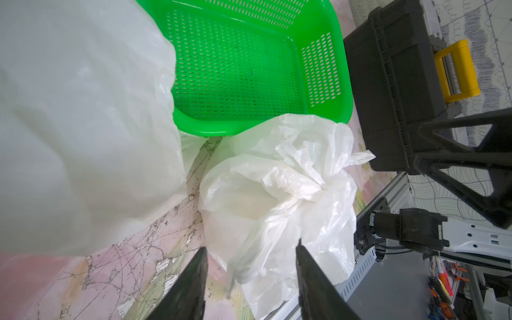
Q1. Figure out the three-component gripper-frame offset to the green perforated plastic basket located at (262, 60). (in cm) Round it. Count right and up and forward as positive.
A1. [+2, +8, +36]

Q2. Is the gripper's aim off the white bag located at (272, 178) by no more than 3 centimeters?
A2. yes

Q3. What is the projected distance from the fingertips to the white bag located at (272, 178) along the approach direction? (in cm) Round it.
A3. 7

